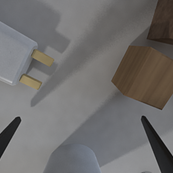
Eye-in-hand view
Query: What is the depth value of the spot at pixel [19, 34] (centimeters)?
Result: Around 8.6 cm.
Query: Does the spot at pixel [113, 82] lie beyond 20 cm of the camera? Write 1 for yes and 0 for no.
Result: 0
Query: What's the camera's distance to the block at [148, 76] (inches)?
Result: Around 3.1 in.
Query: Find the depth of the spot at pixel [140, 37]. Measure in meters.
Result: Around 0.106 m.
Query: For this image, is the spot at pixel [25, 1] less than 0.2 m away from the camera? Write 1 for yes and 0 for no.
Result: 1
